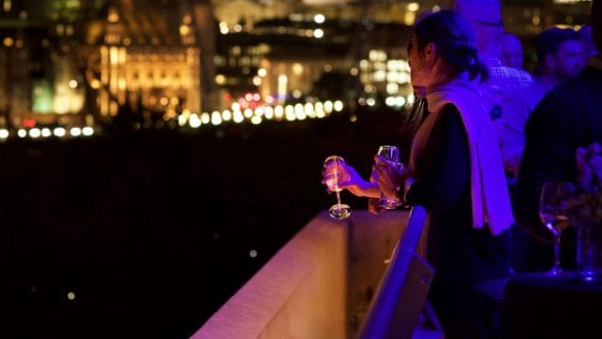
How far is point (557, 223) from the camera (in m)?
4.098
